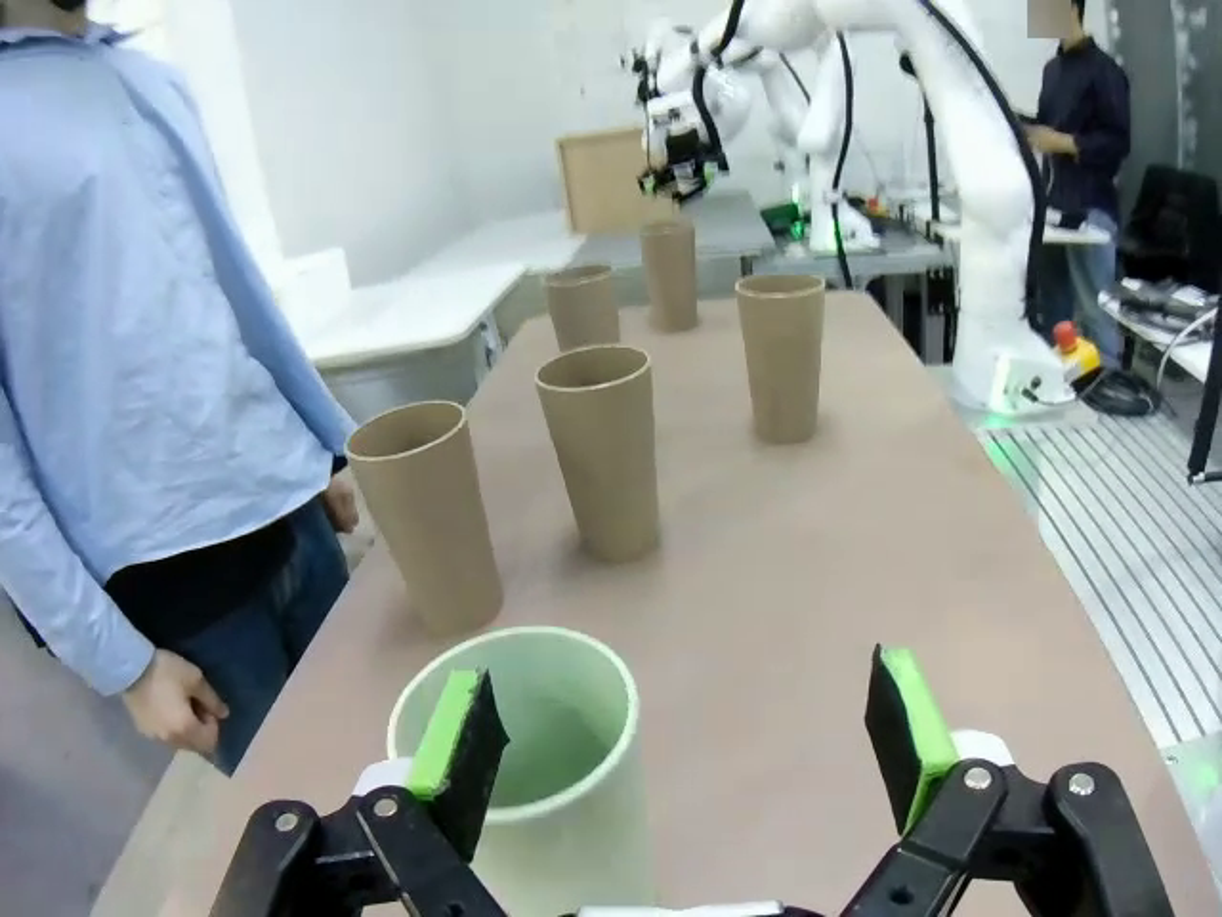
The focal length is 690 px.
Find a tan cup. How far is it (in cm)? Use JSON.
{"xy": [409, 457], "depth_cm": 42.2}
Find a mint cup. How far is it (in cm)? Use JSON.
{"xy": [566, 830], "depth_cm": 19.6}
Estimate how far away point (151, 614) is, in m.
0.558
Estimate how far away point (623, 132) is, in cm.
220.8
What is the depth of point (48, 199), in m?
0.405
